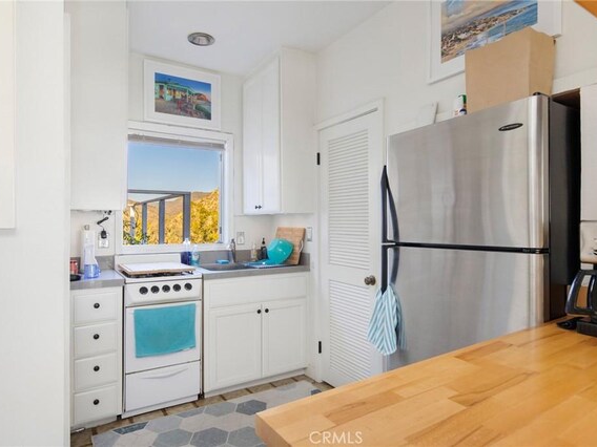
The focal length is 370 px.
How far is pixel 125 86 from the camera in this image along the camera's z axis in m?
2.47

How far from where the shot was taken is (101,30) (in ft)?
7.73

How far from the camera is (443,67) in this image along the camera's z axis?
208cm

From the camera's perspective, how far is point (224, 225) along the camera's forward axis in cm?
353

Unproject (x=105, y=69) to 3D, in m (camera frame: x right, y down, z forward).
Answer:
(-1.26, -1.00, 2.38)

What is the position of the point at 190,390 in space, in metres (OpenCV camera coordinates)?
(-0.77, 1.19, 2.62)

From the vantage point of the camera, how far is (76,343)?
223 centimetres

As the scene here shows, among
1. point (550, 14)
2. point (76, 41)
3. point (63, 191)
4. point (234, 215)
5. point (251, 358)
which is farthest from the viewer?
point (234, 215)

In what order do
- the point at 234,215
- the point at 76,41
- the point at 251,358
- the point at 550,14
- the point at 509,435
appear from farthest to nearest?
1. the point at 234,215
2. the point at 251,358
3. the point at 76,41
4. the point at 550,14
5. the point at 509,435

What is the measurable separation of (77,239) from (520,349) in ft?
9.44

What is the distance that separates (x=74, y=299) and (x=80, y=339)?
249mm

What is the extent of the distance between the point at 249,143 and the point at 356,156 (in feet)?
3.88

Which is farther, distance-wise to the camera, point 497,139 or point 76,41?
point 76,41

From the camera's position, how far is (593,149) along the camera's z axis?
139 centimetres

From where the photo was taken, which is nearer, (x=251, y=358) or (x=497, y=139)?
(x=497, y=139)

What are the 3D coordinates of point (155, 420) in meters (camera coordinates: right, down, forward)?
(-0.94, 1.29, 2.40)

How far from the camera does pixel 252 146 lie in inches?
132

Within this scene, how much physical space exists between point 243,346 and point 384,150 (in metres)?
1.78

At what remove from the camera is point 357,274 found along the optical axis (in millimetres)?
2640

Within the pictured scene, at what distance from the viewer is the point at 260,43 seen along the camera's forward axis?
2.90 m

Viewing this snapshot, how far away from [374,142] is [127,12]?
1845mm

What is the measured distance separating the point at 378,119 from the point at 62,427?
2288 mm

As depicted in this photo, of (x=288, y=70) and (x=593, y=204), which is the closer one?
(x=593, y=204)
